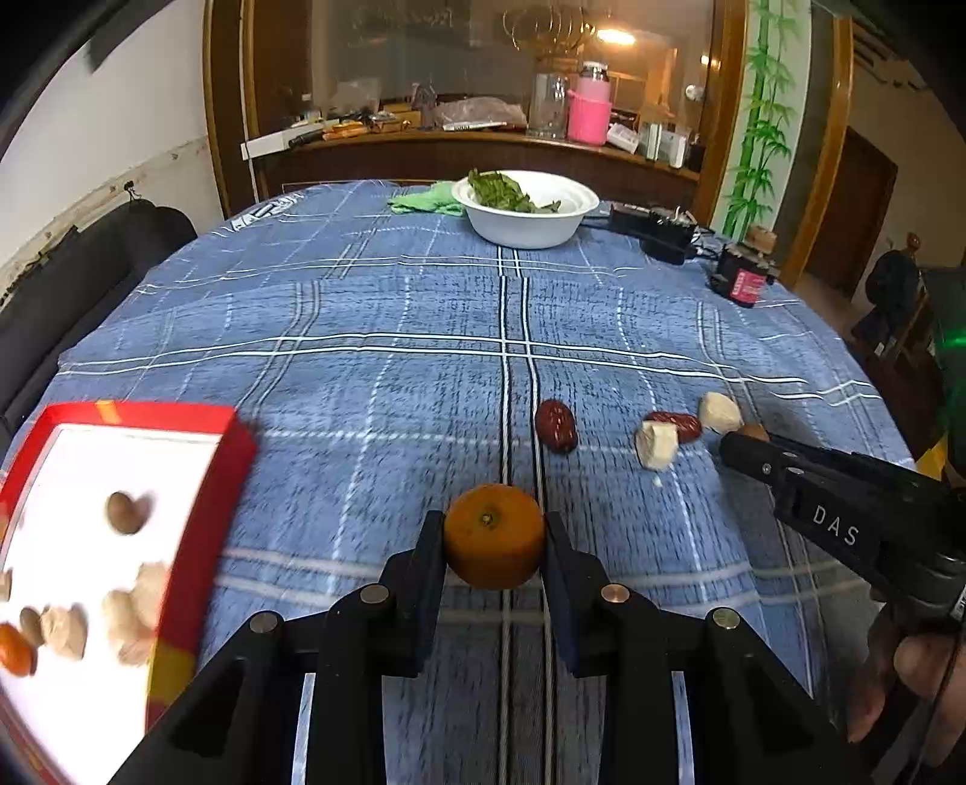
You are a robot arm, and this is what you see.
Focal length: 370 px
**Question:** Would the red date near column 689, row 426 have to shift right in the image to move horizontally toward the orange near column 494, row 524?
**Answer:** No.

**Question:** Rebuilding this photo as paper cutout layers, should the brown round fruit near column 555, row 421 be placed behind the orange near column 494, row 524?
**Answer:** Yes.

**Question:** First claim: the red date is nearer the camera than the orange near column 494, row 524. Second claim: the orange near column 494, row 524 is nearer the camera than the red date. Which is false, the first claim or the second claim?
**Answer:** The first claim.

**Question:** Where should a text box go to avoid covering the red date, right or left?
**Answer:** Left.

